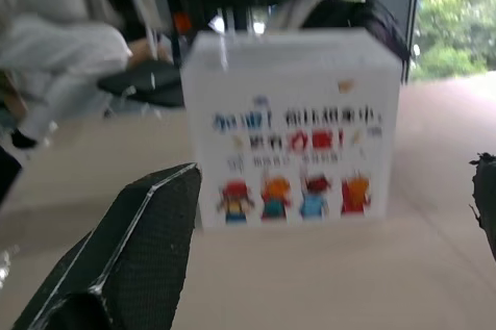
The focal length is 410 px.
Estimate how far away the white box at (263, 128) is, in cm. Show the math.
True size: about 15.6 cm
Opposite edges: (191, 131), (395, 125)
Size in the image = sqrt((395 - 191)^2 + (131 - 125)^2) = 204 px
Distance from the camera = focal length * true size / size in the image = 410 * 15.6 / 204 = 31.4 cm
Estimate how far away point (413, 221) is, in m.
0.356
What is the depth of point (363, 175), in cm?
33.9
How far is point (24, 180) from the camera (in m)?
0.431
